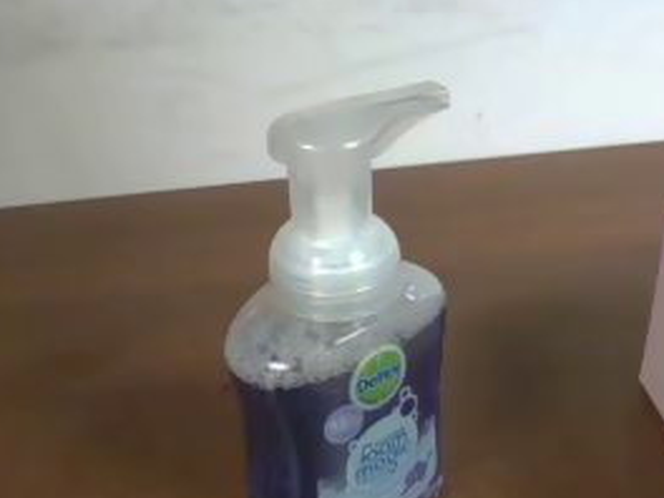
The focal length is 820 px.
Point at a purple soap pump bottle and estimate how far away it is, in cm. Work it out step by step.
Location: (335, 333)
Edges: (233, 326), (441, 331)
Apparent size = sqrt((441 - 233)**2 + (331 - 326)**2) = 208 px
Real size ~ 6.9 cm
Distance = focal length * real size / apparent size = 820 * 6.9 / 208 = 27.2 cm
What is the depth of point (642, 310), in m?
0.422
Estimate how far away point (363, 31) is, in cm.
57.3
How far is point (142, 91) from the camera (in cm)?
60.3
